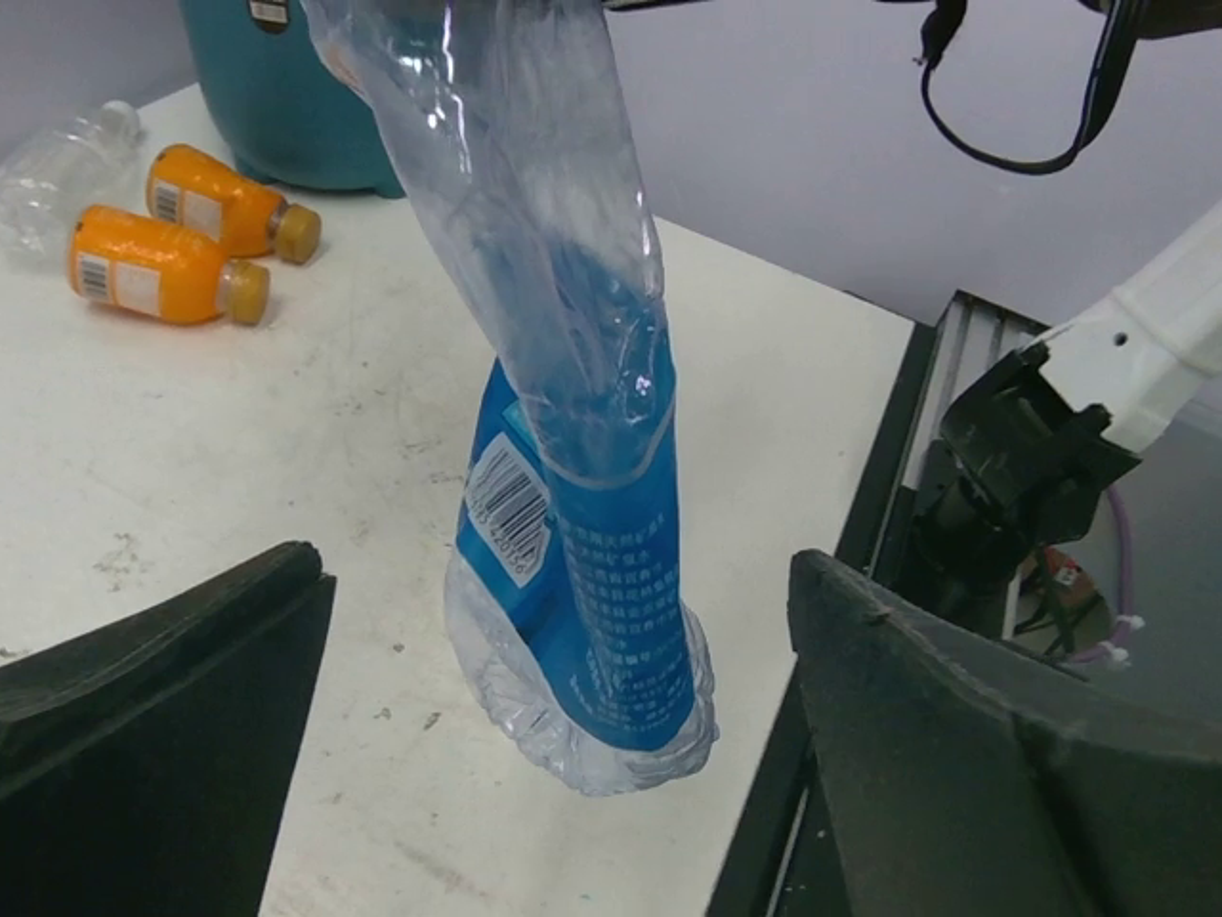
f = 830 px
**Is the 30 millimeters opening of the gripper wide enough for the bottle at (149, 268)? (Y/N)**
N

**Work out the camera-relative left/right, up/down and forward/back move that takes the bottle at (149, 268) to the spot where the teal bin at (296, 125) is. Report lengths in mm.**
Right by 63 millimeters, up by 132 millimeters, forward by 94 millimeters

